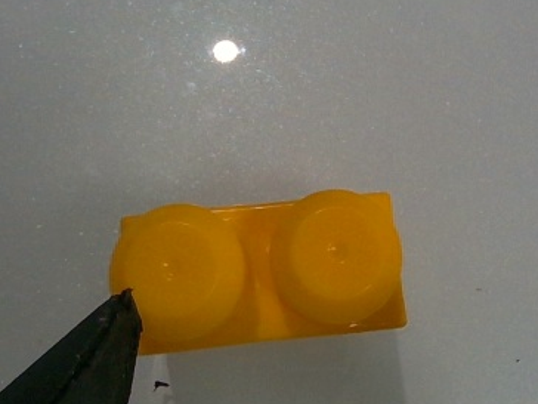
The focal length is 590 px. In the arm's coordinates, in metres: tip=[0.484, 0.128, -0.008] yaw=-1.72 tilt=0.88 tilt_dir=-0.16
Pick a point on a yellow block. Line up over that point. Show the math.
Yellow block: at (260, 271)
Where the gripper would land: (350, 295)
Offset right in the image ~ -0.018 m
Offset up in the image ~ 0.005 m
Image right, in the arm's axes = (cos(yaw), sin(yaw)) = (cos(-1.72), sin(-1.72)) = (-0.149, -0.989)
Image up, in the arm's axes = (-sin(yaw), cos(yaw)) = (0.989, -0.149)
Move = offset right * image right + offset up * image up = -0.018 * (-0.149, -0.989) + 0.005 * (0.989, -0.149) = (0.008, 0.017) m
Goal = tip + move = (0.484, 0.128) + (0.008, 0.017) = (0.492, 0.145) m
Length of the move = sqrt(0.008**2 + 0.017**2) = 0.019 m
Lined up already (within 0.02 m)? 0.019 < 0.02, so yes
